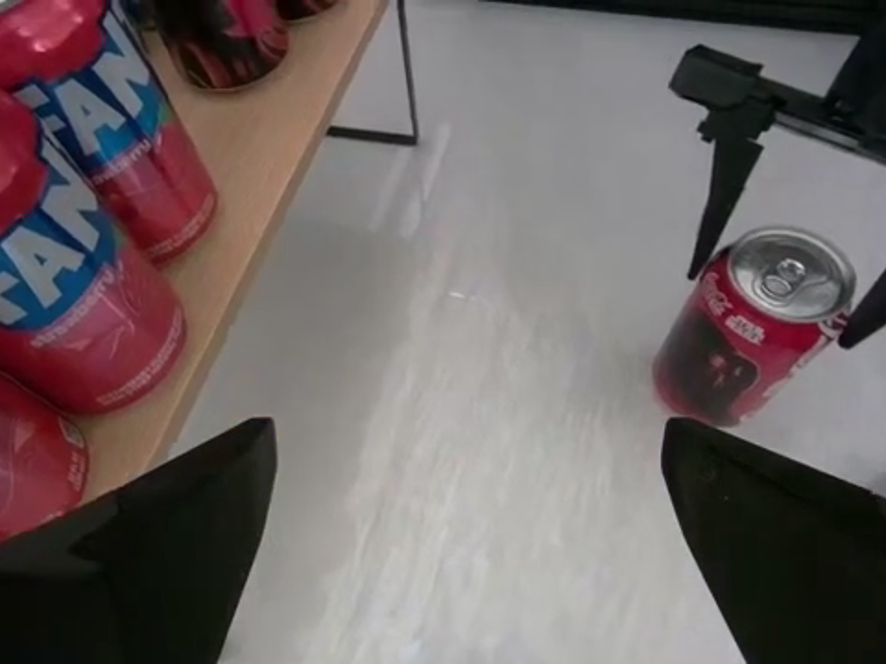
**From the camera's view, is the claim 'the red Fanta can @ (54, 48) is not right of the red cola can @ (766, 307)' mistaken?**
No

**Wiping the photo from its right edge toward its left edge, which gets reached sooner, the red cola can @ (766, 307) or the red Fanta can @ (54, 48)?**
The red cola can

**Does the red Fanta can @ (54, 48) fall short of being as close to the camera as the red cola can @ (766, 307)?**
No

**If the gripper always grabs whichever remaining object is closest to the camera, would it grab the red cola can @ (766, 307) earlier than the red Fanta can @ (54, 48)?**
No

